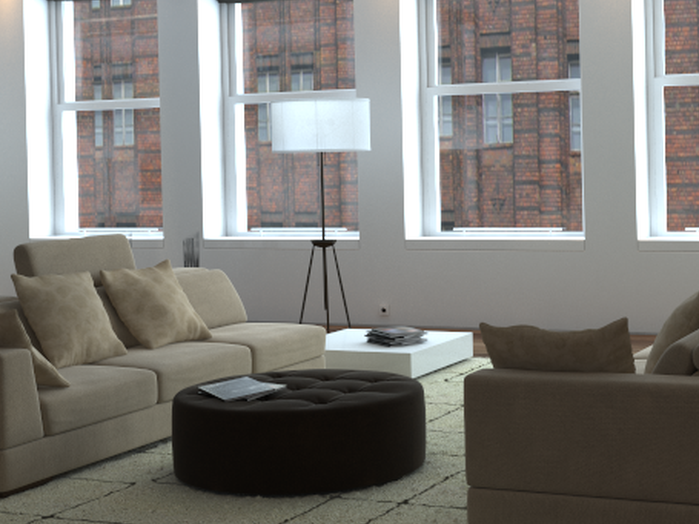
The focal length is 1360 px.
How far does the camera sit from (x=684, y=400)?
421cm

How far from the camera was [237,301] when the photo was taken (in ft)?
26.1

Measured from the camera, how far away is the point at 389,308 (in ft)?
34.7

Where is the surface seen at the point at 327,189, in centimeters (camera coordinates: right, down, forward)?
(-17, -59, 1112)

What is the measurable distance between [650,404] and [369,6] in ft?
21.9

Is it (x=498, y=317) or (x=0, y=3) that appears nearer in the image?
(x=498, y=317)

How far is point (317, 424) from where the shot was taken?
5.34 meters

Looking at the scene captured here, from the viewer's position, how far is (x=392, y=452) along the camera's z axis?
18.0 feet

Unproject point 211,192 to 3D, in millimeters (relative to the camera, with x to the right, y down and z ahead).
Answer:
(-1132, -576, 11407)

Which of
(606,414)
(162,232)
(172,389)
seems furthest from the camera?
(162,232)

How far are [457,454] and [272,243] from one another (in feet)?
17.2

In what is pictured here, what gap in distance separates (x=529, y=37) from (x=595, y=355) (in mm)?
6131

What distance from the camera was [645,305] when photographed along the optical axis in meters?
9.59

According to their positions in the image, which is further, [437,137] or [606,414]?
[437,137]

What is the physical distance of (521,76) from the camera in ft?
33.7

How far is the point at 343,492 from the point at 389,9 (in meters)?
5.71

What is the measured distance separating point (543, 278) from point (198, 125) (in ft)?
10.5

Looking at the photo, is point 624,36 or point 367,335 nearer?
point 367,335

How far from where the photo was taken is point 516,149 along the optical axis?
10.3m

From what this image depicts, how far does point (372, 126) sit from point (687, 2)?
2578mm

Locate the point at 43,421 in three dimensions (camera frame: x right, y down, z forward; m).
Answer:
(-1.23, 0.64, 5.75)

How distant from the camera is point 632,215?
9583 millimetres

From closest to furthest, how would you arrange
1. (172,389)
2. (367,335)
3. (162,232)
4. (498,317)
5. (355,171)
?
(172,389) → (367,335) → (498,317) → (355,171) → (162,232)
